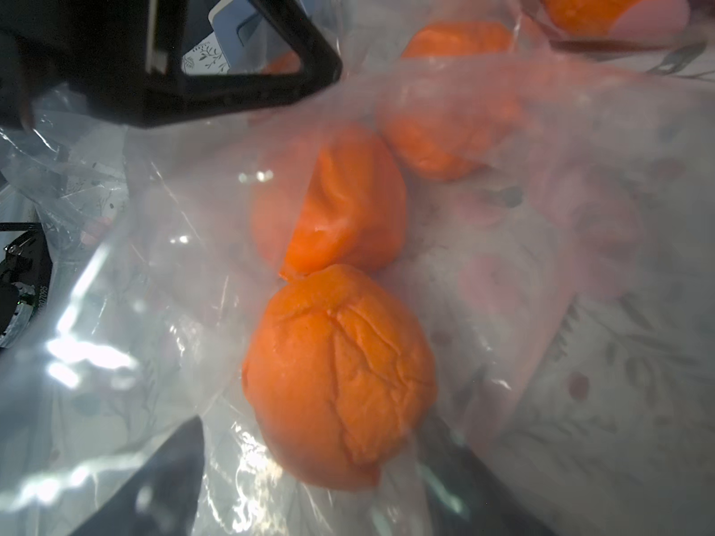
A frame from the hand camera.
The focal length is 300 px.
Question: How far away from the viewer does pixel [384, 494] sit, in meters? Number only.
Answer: 0.124

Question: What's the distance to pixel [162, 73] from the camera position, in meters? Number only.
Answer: 0.080

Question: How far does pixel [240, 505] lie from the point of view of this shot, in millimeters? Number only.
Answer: 133

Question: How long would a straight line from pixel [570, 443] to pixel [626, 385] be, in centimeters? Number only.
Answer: 2.8

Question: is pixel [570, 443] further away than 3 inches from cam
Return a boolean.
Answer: true

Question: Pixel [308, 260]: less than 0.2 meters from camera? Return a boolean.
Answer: true

